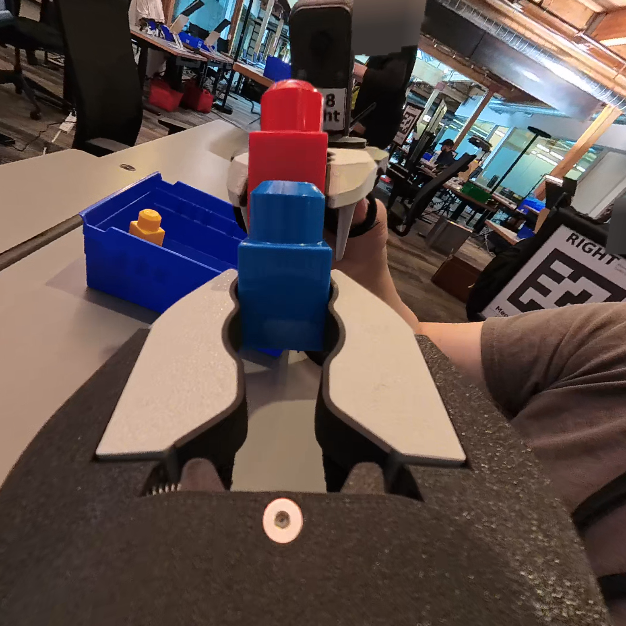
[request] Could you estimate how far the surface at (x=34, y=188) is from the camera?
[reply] about 18.8in
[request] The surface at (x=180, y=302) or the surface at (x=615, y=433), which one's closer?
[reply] the surface at (x=180, y=302)
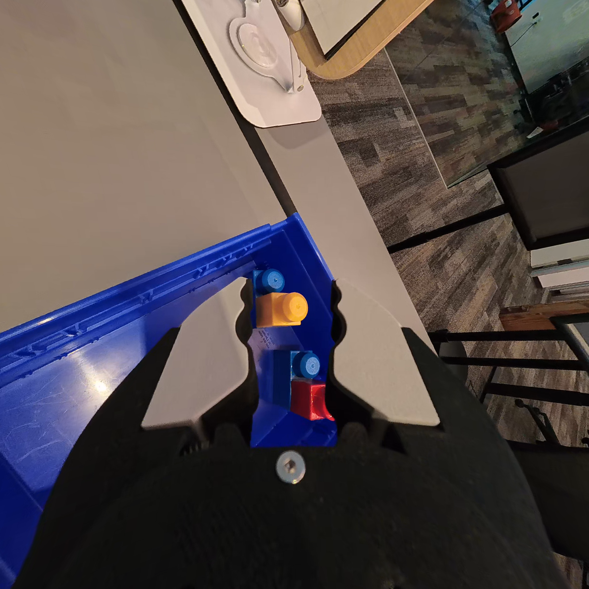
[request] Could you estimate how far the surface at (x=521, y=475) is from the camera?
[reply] about 2.1in
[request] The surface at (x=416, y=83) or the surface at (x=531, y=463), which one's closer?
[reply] the surface at (x=531, y=463)
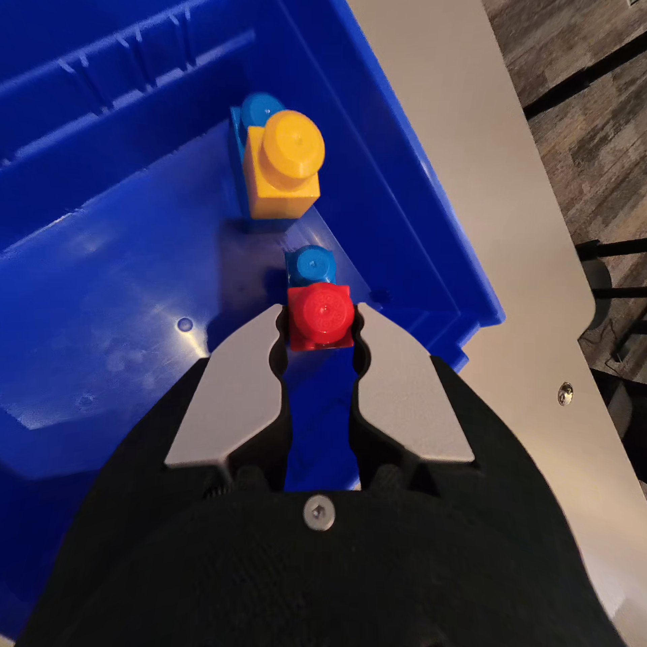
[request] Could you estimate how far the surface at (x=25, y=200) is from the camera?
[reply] about 5.3in
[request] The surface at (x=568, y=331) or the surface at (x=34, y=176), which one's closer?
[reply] the surface at (x=34, y=176)
